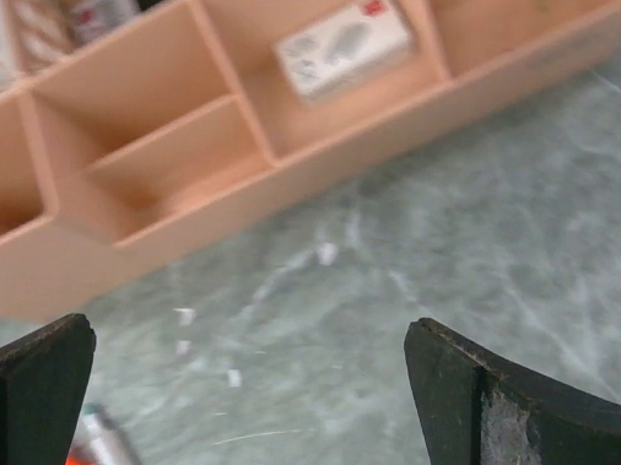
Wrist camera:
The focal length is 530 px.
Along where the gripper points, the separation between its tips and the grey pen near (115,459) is 1.1cm.
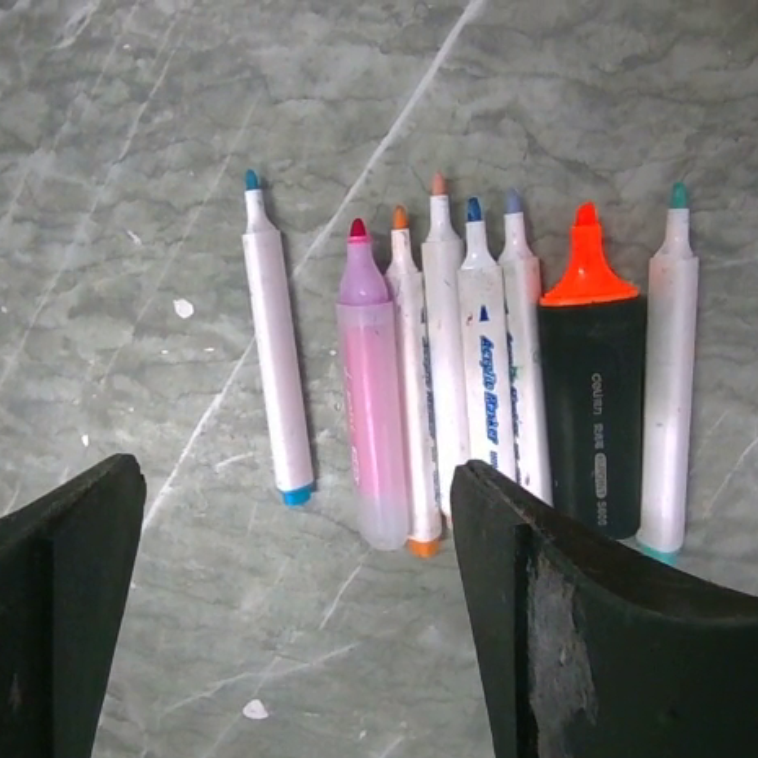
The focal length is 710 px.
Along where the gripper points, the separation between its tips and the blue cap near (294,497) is 4.5cm.
